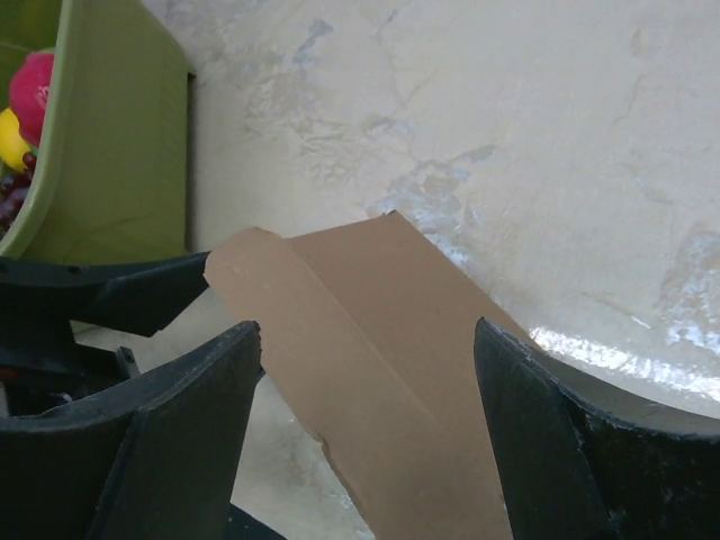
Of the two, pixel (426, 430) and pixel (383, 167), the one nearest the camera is pixel (426, 430).
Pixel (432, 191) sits 14.2 in from the camera.
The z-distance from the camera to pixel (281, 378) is 8.1 in.
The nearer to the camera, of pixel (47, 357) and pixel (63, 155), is pixel (47, 357).
